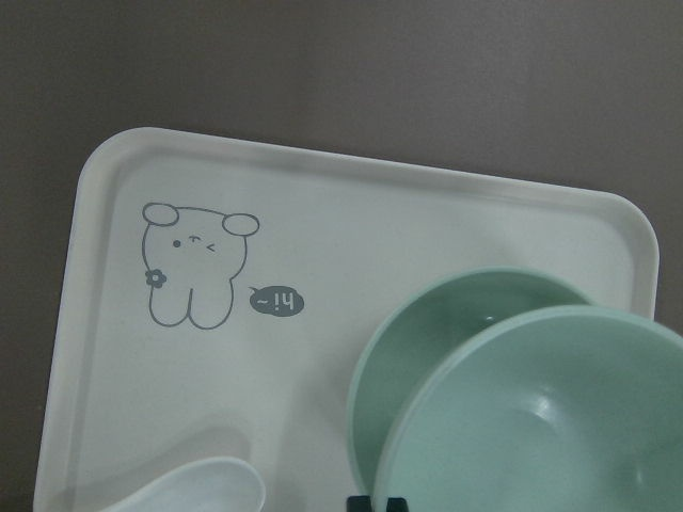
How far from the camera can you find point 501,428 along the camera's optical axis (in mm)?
197

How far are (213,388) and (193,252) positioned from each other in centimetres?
7.2

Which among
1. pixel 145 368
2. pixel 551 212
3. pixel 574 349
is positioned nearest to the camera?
pixel 574 349

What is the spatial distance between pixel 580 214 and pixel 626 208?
2.4 cm

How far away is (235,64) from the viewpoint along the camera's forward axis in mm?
265

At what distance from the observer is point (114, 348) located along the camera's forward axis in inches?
9.95

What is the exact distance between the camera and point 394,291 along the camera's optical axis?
267 mm

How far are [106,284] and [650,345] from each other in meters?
0.244

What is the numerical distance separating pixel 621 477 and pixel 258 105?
0.239 meters

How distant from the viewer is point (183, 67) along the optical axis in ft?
0.860

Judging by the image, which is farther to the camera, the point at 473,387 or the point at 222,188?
the point at 222,188

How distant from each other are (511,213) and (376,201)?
0.249 ft

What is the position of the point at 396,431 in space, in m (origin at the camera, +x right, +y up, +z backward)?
(0.019, -0.061, -0.176)

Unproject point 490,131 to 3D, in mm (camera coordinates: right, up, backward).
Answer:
(83, 71, -277)

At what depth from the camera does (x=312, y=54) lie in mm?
269

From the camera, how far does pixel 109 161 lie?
25.1cm

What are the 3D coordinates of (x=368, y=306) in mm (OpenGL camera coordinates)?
(14, -26, -266)

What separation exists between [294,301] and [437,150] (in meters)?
0.114

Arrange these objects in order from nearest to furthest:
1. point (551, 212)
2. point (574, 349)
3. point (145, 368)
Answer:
1. point (574, 349)
2. point (145, 368)
3. point (551, 212)

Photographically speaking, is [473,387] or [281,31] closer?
[473,387]

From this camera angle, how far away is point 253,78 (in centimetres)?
26.5

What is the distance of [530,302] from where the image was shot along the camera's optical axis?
0.875ft
